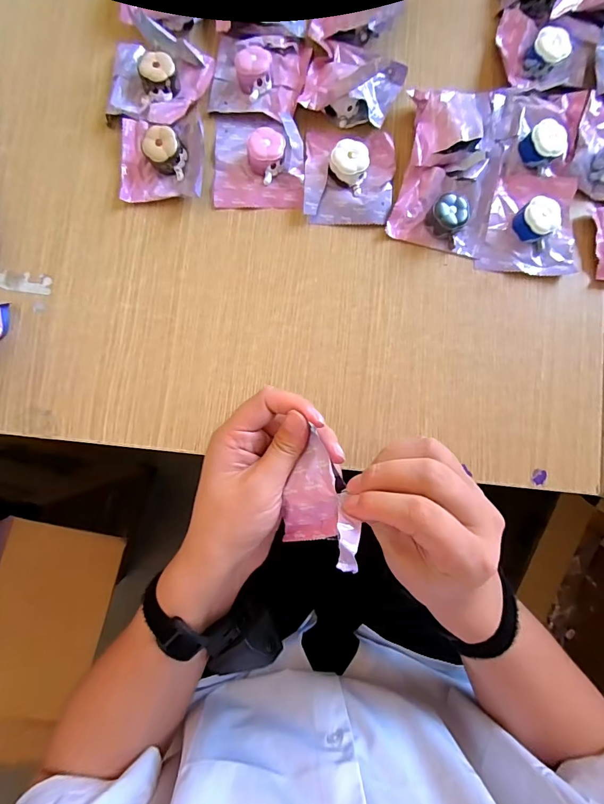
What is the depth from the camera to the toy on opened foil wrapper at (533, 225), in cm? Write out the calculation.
Opposite edges: (474, 261), (580, 261)
Real span parallel to the image plane ≈ 9.6 cm
Span in pixels = 580 - 474 = 106 px
Focal length ≈ 390 px
Depth = focal length · real span / span in pixels = 390 · 9.6 / 106 = 35.3 cm
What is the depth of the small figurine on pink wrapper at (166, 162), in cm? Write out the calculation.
Opposite edges: (194, 109), (194, 197)
Real span parallel to the image plane ≈ 7.9 cm
Span in pixels = 197 - 109 = 88 px
Depth = focal length · real span / span in pixels = 390 · 7.9 / 88 = 35.0 cm
